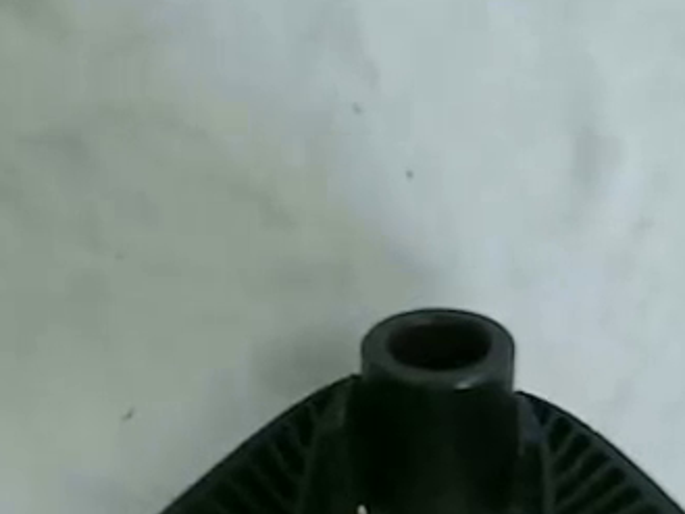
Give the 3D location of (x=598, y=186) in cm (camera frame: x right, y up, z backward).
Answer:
(3.8, 1.1, -13.8)

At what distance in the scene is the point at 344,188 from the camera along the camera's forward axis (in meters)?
0.140

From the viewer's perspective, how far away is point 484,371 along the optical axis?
111mm

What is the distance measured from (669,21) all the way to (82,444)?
10.8 cm

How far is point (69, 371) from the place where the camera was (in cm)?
14.6

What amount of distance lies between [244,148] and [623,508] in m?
0.074

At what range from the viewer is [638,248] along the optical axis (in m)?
0.138

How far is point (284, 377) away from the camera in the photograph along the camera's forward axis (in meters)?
0.144

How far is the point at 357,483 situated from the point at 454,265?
37 millimetres

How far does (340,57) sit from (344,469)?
0.059 m

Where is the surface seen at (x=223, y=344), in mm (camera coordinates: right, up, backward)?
(-18, -13, -144)

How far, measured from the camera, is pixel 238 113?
0.459 ft

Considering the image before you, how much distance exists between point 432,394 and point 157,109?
0.060 metres

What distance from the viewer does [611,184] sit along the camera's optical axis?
0.138 metres

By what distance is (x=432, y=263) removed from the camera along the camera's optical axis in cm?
14.1

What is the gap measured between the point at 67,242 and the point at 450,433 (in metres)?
0.066

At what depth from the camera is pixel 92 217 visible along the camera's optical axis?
0.143 meters

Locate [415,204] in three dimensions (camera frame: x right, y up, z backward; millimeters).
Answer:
(11, 8, -140)
